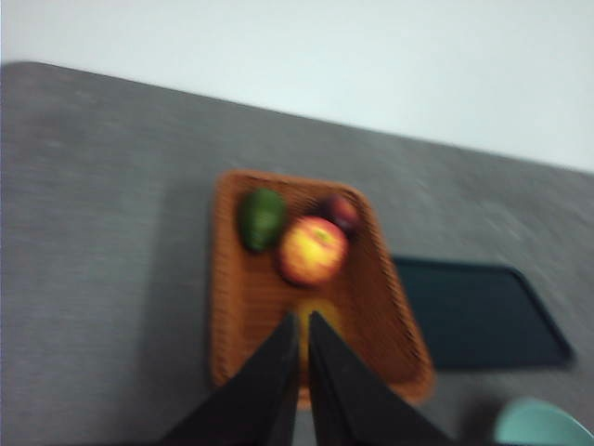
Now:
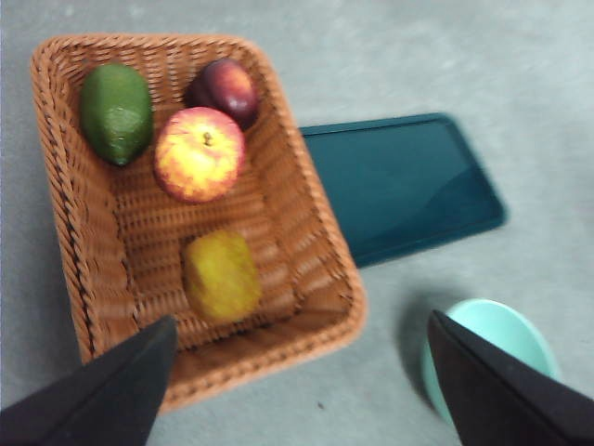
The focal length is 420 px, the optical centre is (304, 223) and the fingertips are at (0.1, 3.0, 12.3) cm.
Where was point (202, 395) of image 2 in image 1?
[299, 403]
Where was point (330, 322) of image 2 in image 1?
[399, 381]
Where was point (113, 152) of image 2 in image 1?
[255, 240]
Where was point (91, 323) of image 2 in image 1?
[224, 332]
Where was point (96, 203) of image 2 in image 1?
[238, 268]
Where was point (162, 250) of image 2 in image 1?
[271, 315]
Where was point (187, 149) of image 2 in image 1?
[306, 238]
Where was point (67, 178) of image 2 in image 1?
[227, 243]
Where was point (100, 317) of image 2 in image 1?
[230, 331]
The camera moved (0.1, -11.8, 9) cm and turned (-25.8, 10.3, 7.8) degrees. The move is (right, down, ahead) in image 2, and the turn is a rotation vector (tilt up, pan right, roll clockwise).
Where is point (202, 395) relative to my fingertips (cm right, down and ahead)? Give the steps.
Same point in image 1: (299, 403)
Lens distortion: small
Corrected for the turn = (299, 403) rotated by (25.8, -10.3, -7.8) degrees = (236, 209)
Disparity in y = 209 − 395 = -186 px
Pixels from centre = 209 − 223 = -14 px
Depth = (focal length × move down − pixels from centre × move ahead) ÷ disparity = (420 × (-11.8) − (-14) × 9) ÷ (-186) = (-4956 − (-126)) ÷ (-186) = -4830 ÷ (-186) = 26.0 cm
Right of the camera = (x − centre x) × depth ÷ focal length = (202 − 304) × 26.0 ÷ 420 = -6.3 cm
Down from the camera = (y − centre y) × depth ÷ focal length = (395 − 223) × 26.0 ÷ 420 = 10.6 cm
From the fingertips = (right, down, depth) − fingertips = (-6.3, 10.6, 26.0) − (0.1, 3.0, 12.3) = (-6.4, 7.6, 13.7) cm
Would closing now pinch that exact spot? no
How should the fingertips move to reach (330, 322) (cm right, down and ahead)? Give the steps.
Same point in image 1: (399, 381)
Lens distortion: small
Corrected for the turn = (399, 381) rotated by (25.8, -10.3, -7.8) degrees = (324, 176)
Disparity in y = 176 − 322 = -146 px
Pixels from centre = 176 − 223 = -47 px
Depth = (focal length × move down − pixels from centre × move ahead) ÷ disparity = (420 × (-11.8) − (-47) × 9) ÷ (-146) = (-4956 − (-423)) ÷ (-146) = -4533 ÷ (-146) = 31.0 cm
Right of the camera = (x − centre x) × depth ÷ focal length = (330 − 304) × 31.0 ÷ 420 = 1.9 cm
Down from the camera = (y − centre y) × depth ÷ focal length = (322 − 223) × 31.0 ÷ 420 = 7.3 cm
From the fingertips = (right, down, depth) − fingertips = (1.9, 7.3, 31.0) − (0.1, 3.0, 12.3) = (1.8, 4.3, 18.7) cm
Would closing now pinch that exact spot? no
